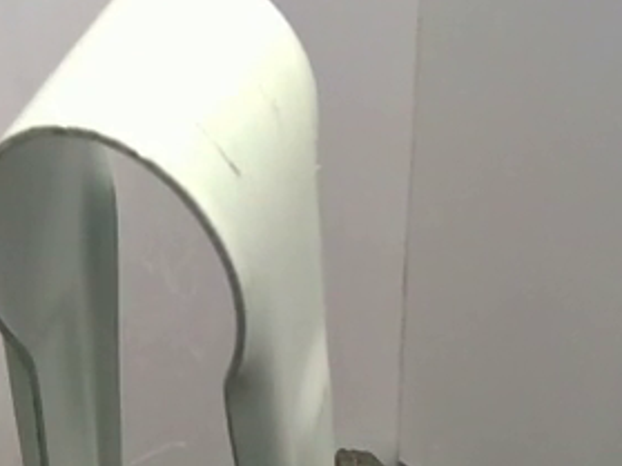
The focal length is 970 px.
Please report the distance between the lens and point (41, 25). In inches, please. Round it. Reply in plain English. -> From the viewpoint of this photo, point (41, 25) is 21 in away.
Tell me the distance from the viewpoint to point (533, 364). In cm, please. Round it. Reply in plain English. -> Point (533, 364) appears at a camera distance of 70 cm.
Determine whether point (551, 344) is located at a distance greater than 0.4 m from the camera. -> Yes.
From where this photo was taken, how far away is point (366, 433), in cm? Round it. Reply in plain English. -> The distance from the camera to point (366, 433) is 82 cm.
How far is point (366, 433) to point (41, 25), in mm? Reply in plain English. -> As the crow flies, point (366, 433) to point (41, 25) is 447 mm.
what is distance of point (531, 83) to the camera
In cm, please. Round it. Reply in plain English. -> The distance between the lens and point (531, 83) is 65 cm.
